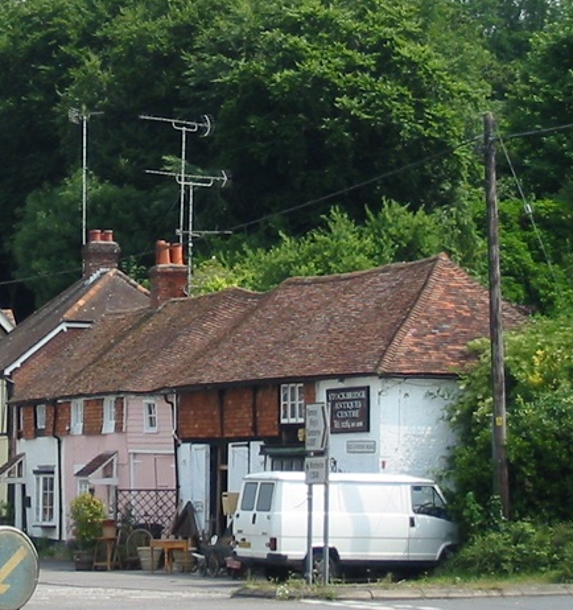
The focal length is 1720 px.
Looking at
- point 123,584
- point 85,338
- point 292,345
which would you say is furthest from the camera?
point 85,338

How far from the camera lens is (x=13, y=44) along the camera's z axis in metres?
74.1

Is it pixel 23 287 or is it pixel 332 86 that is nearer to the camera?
pixel 332 86

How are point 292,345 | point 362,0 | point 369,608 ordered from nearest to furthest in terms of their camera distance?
point 369,608 → point 292,345 → point 362,0

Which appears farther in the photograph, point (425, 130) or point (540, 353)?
point (425, 130)

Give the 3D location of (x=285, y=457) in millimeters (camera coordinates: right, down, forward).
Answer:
(-15, 3522, 39617)

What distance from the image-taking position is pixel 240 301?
154ft

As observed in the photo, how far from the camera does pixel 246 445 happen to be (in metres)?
41.2

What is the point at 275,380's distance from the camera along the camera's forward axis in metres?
39.7

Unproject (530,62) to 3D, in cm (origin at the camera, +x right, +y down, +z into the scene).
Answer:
(964, -958, 6790)

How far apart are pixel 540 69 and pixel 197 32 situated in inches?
538

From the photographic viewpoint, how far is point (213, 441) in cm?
4255

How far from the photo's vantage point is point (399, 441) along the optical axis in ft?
121

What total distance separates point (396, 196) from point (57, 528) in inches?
787

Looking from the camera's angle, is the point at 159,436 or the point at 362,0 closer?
the point at 159,436

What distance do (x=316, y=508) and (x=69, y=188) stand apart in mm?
35947

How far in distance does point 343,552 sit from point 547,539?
389cm

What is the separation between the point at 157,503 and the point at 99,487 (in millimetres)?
3193

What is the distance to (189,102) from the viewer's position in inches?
2695

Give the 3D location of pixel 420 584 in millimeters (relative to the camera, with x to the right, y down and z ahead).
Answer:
(2399, 5000, 30709)

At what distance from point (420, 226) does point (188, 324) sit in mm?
13254

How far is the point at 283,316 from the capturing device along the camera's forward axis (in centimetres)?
4341

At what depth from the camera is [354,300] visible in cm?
4166
